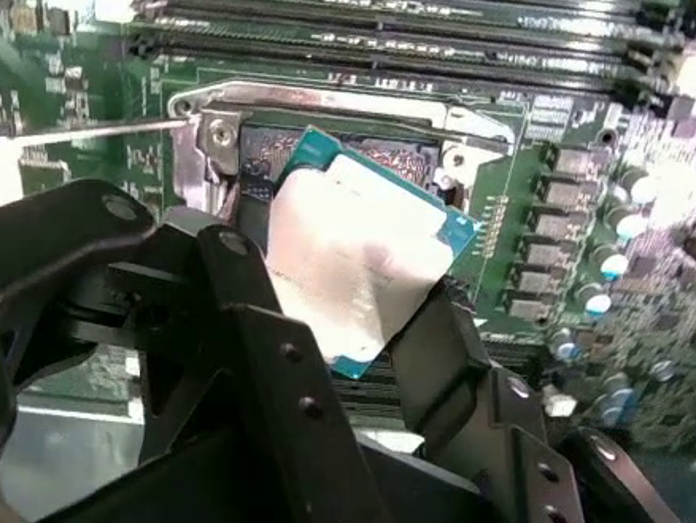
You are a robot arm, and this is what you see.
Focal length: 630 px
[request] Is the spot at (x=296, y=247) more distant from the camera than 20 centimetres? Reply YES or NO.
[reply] NO
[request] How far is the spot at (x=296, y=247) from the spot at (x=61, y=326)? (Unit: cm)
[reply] 5.8 centimetres
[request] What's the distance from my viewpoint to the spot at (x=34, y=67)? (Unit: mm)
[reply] 179 millimetres
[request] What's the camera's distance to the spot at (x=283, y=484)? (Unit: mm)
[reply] 65 millimetres
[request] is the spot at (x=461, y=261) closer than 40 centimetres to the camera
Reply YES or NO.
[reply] YES
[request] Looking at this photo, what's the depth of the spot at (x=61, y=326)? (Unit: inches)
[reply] 3.8 inches
